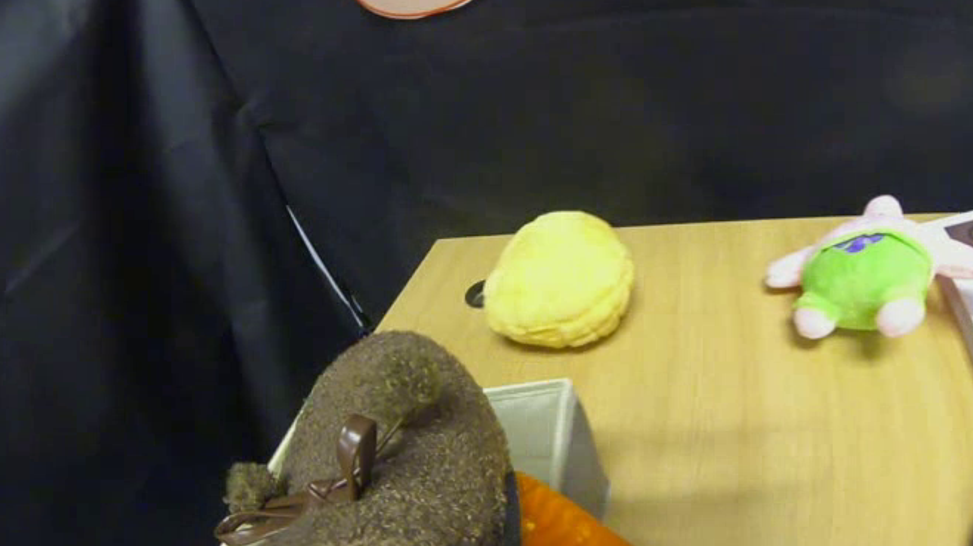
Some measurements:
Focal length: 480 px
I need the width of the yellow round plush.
Maybe 14 cm.
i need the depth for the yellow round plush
Its depth is about 45 cm.
